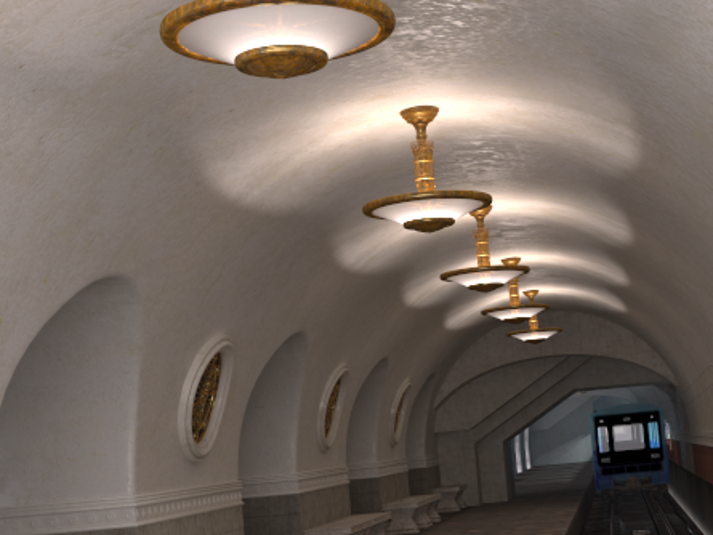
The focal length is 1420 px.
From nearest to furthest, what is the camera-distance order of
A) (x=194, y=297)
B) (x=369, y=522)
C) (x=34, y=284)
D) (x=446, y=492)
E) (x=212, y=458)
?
(x=34, y=284), (x=194, y=297), (x=212, y=458), (x=369, y=522), (x=446, y=492)

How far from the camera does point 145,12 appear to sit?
25.1 ft

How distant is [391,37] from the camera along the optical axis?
9.12 m

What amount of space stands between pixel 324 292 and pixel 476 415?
15204 millimetres

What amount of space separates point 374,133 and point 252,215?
4.26 feet

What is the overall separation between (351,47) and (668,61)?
2359 millimetres

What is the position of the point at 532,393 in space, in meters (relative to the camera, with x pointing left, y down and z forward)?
(-3.92, 2.80, 31.35)

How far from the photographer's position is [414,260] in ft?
59.2

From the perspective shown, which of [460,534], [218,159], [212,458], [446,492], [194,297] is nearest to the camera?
[218,159]

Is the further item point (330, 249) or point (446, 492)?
point (446, 492)

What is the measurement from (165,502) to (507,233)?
6.91 m

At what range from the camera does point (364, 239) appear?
1543 centimetres

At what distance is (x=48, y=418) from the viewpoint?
11976 millimetres

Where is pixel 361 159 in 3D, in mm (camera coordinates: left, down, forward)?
(-49, -922, 12293)

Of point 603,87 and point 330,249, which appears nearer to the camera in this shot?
point 603,87

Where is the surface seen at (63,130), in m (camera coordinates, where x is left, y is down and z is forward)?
(1.66, -0.77, 8.34)

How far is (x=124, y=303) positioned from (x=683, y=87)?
4.95 m

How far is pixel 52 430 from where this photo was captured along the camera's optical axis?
11994 mm

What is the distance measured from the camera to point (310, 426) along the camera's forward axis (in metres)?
18.5

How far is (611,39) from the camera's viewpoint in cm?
811

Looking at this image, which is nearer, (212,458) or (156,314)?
(156,314)

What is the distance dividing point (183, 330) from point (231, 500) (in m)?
2.90

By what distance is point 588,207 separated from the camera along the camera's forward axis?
1486 centimetres
